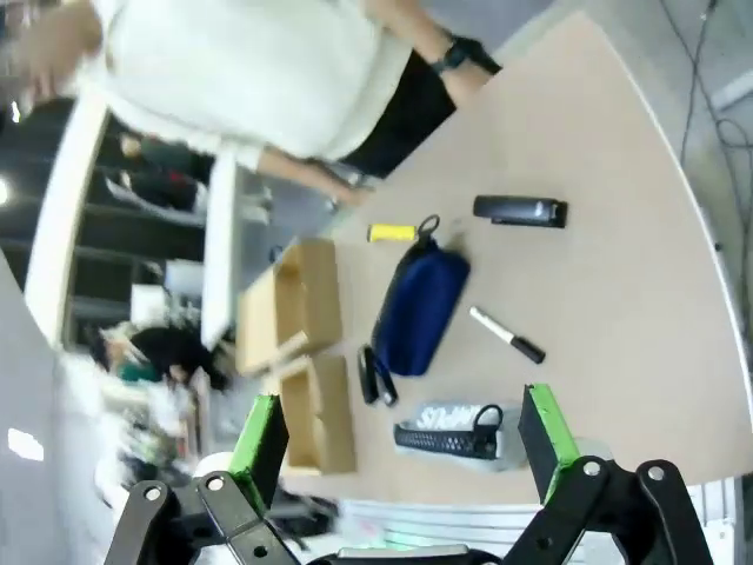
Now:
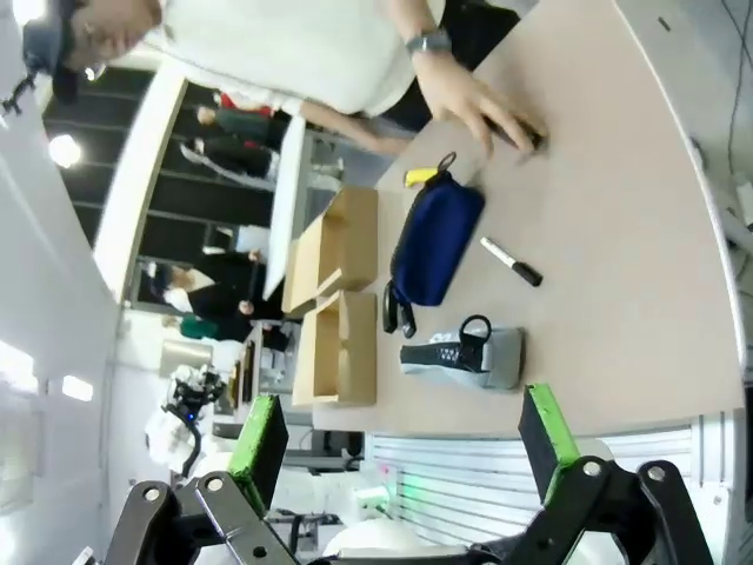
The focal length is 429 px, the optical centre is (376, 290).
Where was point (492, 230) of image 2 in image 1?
[481, 299]
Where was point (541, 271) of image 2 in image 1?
[543, 347]
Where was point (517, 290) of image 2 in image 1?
[516, 366]
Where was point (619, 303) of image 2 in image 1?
[630, 382]
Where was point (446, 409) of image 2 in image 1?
[441, 480]
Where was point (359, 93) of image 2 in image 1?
[316, 140]
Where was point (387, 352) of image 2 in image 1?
[367, 423]
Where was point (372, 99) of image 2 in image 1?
[329, 146]
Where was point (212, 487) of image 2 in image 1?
on the gripper
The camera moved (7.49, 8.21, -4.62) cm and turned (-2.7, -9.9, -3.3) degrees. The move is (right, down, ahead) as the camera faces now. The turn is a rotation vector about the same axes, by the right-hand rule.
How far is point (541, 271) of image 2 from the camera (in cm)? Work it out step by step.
Same point in image 1: (543, 347)
Lens distortion: too large to triangulate
Depth ≈ 48.7 cm
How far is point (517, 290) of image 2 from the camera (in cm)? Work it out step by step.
Same point in image 1: (516, 366)
Lens distortion: small
Without the rotation = (516, 366) rotated by (2.7, 9.9, 3.3) degrees = (598, 361)
Parallax in x = 598 − 517 = 81 px
Pixels from centre = 598 − 376 = 222 px
Depth = (focal length × move right − pixels from centre × move ahead) / parallax = (429 × 7.49 − 222 × (-4.62)) / 81 = (3213.21 − (-1025.64)) / 81 = 4238.85 / 81 = 52.3 cm
